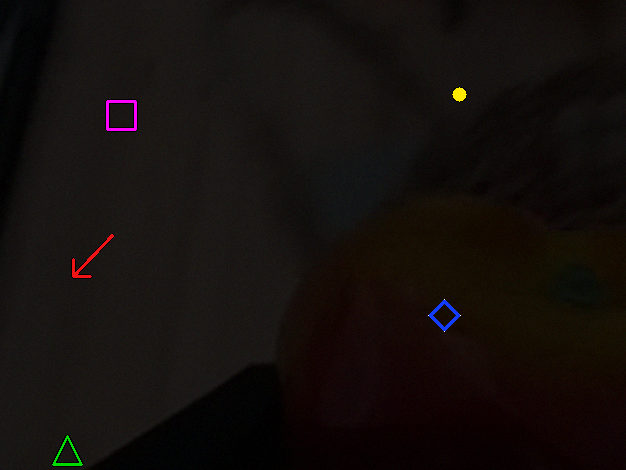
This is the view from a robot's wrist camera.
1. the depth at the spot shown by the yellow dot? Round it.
0.62m
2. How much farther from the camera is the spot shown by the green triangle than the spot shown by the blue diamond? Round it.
0.48m
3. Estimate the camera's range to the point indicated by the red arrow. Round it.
0.63m
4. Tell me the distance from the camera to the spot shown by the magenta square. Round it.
0.69m
